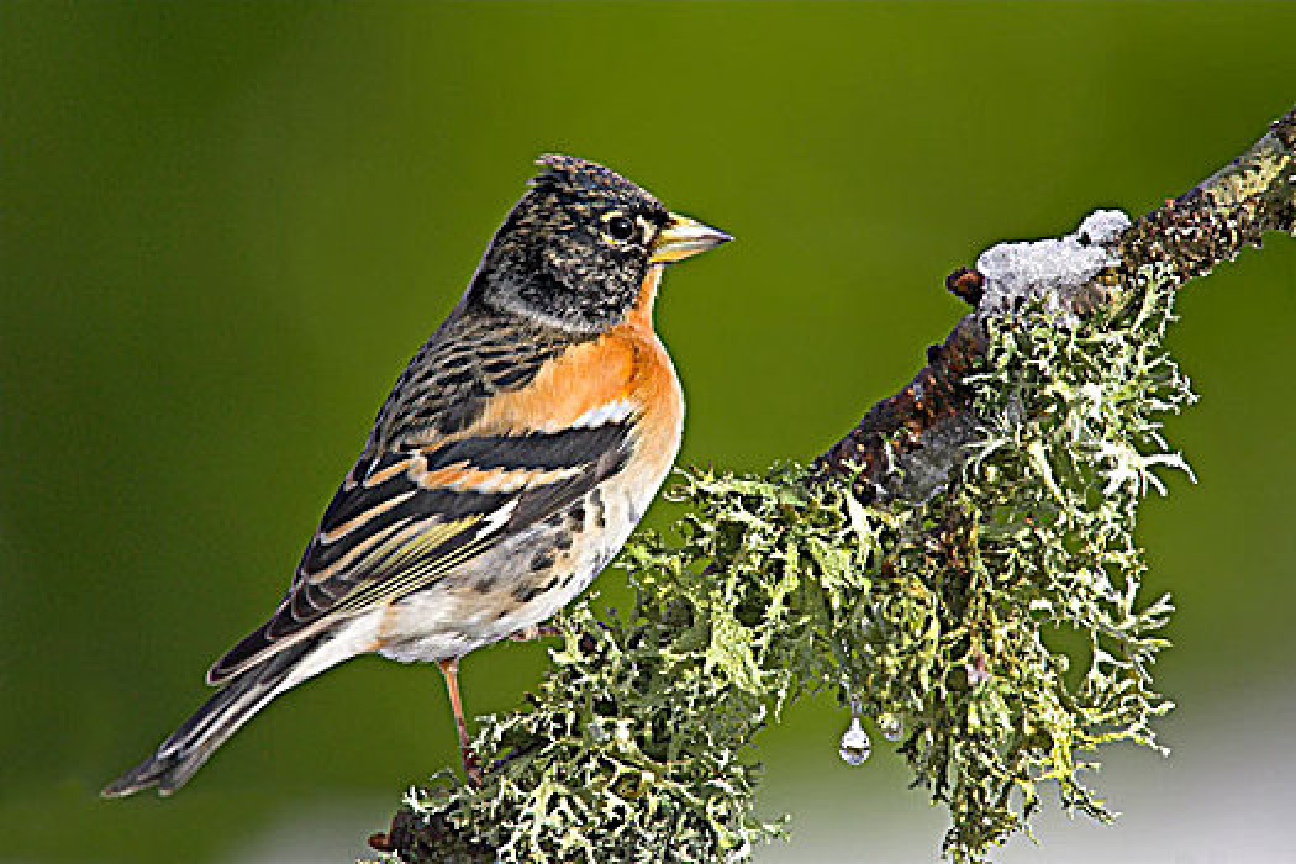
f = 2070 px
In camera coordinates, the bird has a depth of 35.6 cm.
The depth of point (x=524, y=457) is 35.6 cm.
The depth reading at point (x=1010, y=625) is 28.7 cm.
